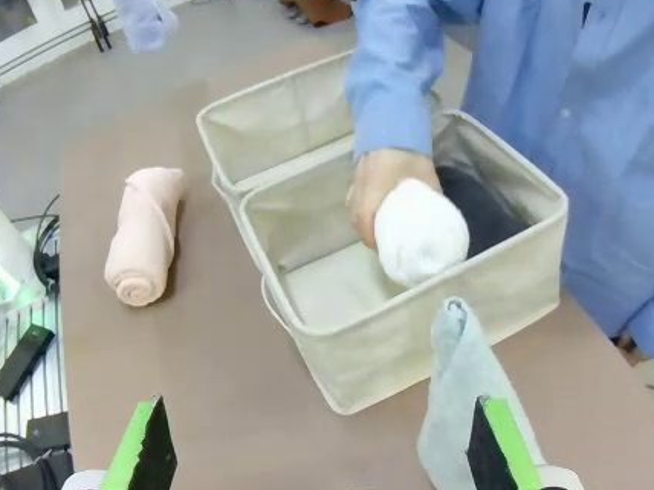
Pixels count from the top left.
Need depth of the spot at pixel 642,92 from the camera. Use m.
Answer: Approx. 0.438 metres
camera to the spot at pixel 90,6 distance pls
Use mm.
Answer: Approx. 3721 millimetres
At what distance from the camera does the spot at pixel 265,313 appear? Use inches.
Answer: Approx. 26.0 inches
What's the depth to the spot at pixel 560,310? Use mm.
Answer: Approx. 574 millimetres
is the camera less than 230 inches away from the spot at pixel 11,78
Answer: Yes
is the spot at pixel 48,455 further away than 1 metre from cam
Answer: No
